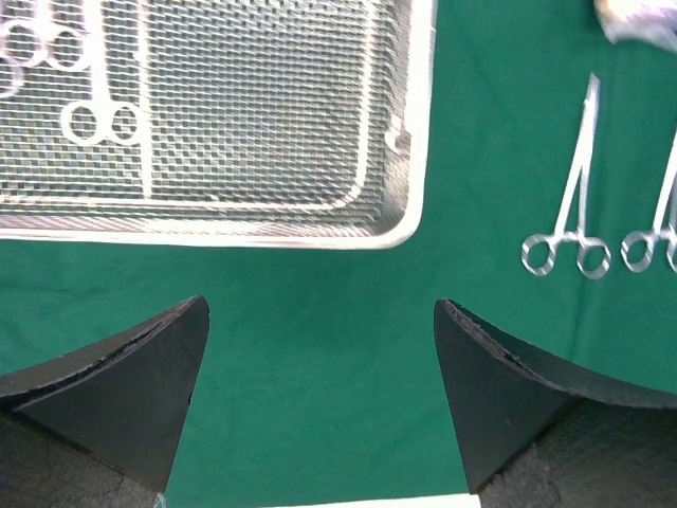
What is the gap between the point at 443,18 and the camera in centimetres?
30.2

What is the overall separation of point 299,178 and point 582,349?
29.1cm

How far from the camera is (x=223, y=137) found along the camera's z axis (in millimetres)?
296

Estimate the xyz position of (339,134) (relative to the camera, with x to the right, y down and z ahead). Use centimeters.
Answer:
(0.2, -9.1, 30.6)

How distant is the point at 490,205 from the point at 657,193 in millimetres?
152

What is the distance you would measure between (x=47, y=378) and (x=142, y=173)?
247 mm

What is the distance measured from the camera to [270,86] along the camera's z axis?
0.964 ft

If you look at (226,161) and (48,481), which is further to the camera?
(226,161)

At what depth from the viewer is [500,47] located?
311mm

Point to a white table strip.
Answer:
[360, 506]

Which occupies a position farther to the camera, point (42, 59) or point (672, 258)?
point (672, 258)

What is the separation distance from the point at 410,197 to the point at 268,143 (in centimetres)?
11.5

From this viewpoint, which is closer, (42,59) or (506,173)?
(42,59)

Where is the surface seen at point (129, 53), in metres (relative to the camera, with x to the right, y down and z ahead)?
(-0.139, -0.138, 0.278)

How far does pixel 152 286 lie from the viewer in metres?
0.310

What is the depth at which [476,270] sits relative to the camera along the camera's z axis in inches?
13.47

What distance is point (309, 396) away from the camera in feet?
1.128

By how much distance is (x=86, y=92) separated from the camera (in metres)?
0.278
